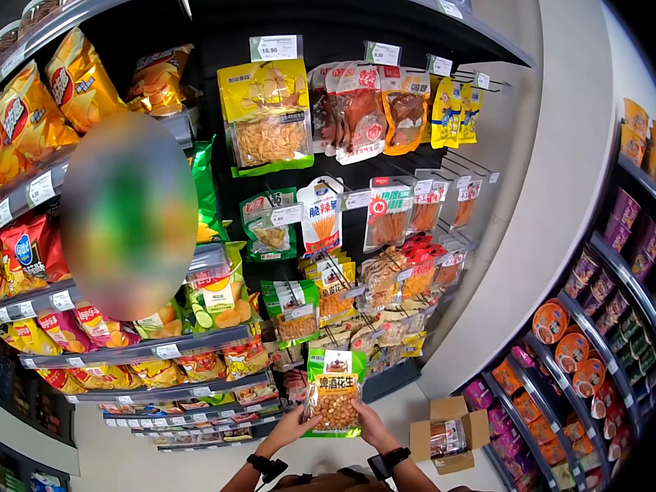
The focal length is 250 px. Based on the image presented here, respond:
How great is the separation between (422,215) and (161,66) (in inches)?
33.08

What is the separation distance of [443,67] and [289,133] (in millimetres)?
379

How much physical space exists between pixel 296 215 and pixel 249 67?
31.4 cm

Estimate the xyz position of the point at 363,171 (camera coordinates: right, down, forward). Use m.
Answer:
(0.133, -0.269, 0.895)

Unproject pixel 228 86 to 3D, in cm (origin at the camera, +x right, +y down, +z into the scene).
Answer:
(-18.1, -30.6, 38.7)

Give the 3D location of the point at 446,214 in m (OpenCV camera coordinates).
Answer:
(0.434, -0.113, 0.849)

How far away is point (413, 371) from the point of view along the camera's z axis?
1422 mm

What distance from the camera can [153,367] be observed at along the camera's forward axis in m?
0.53

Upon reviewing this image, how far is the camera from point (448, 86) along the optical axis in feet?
1.84

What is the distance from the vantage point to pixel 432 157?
0.90 m

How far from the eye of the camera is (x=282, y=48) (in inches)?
11.40

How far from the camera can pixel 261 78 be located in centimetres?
39.7

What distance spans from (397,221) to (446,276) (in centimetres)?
48.0

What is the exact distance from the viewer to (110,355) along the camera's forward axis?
16.32 inches

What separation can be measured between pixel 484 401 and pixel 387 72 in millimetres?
1726

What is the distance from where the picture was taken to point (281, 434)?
445 millimetres

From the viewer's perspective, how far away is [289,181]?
0.70 meters
